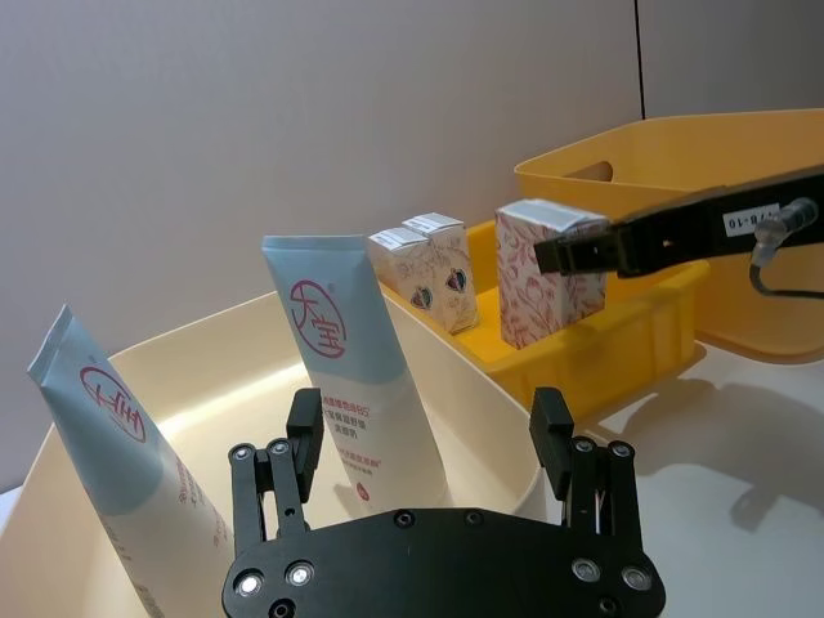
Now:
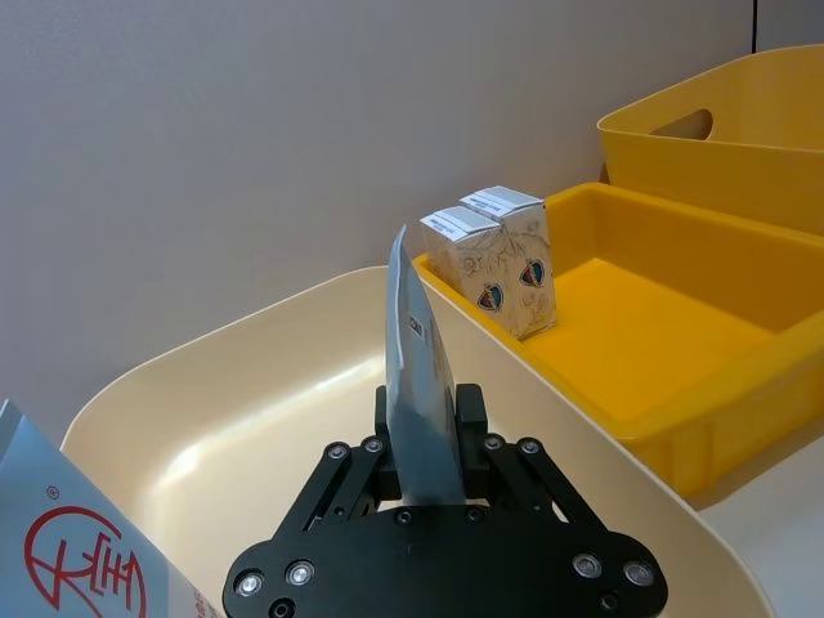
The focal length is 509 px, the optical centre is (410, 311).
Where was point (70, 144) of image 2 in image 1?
[91, 164]
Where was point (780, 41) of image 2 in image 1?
[667, 112]
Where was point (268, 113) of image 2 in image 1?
[248, 148]
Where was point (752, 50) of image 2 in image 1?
[642, 117]
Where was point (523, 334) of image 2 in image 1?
[452, 329]
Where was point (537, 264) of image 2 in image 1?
[460, 273]
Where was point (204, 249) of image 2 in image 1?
[190, 252]
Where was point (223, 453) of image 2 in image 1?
[195, 426]
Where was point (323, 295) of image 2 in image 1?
hidden
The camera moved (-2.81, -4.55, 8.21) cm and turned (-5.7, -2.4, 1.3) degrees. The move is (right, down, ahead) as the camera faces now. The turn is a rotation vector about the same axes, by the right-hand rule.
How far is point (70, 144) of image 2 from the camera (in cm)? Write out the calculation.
Match in image 1: (91, 164)
Lens distortion: small
Without the rotation = (91, 164) rotated by (5.7, 2.4, -1.3) degrees = (106, 119)
Parallax in x = 106 - 70 = 36 px
Pixels from centre = 106 - 410 = -304 px
Depth = (focal length * move right - pixels from centre * move ahead) / parallax = (509 * (-2.81) - (-304) * 8.21) / 36 = (-1430.29 - (-2495.84)) / 36 = 1065.55 / 36 = 29.6 cm
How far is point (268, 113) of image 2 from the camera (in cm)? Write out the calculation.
Match in image 1: (248, 148)
Lens distortion: small
Without the rotation = (248, 148) rotated by (5.7, 2.4, -1.3) degrees = (261, 96)
Parallax in y = 96 - 113 = -17 px
Pixels from centre = 96 - 311 = -215 px
Depth = (focal length * move down - pixels from centre * move ahead) / parallax = (509 * (-4.55) - (-215) * 8.21) / (-17) = (-2315.95 - (-1765.15)) / (-17) = -550.8 / (-17) = 32.4 cm
